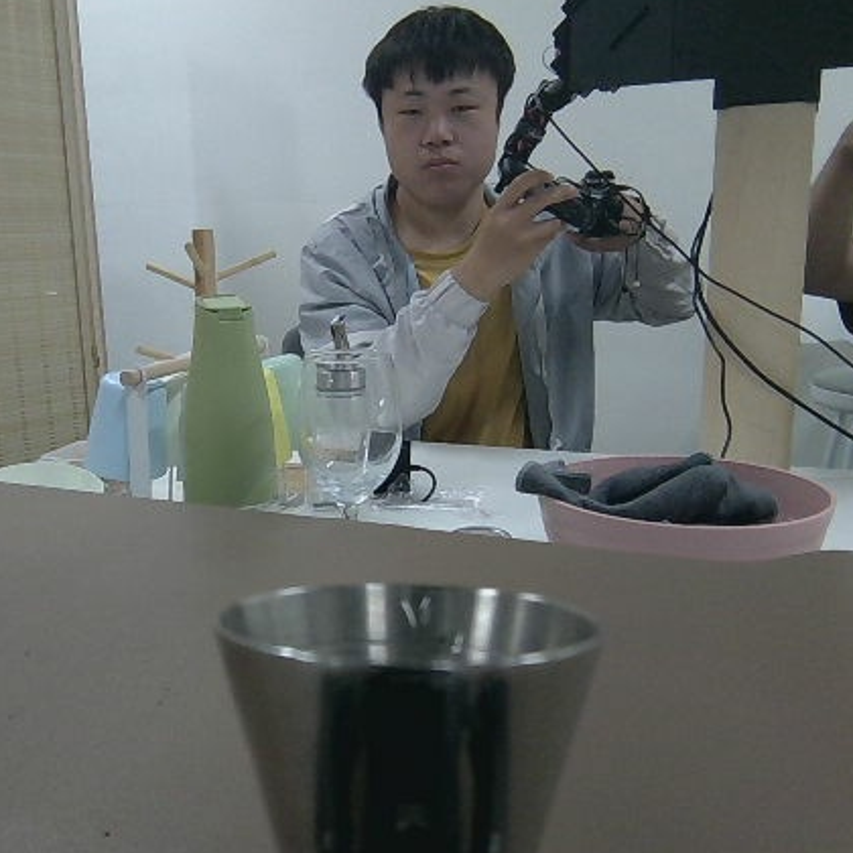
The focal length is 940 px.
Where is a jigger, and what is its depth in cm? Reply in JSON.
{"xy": [409, 711], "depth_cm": 11.8}
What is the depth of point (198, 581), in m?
0.492
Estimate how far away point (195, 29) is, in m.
2.594
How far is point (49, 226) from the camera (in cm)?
188.1
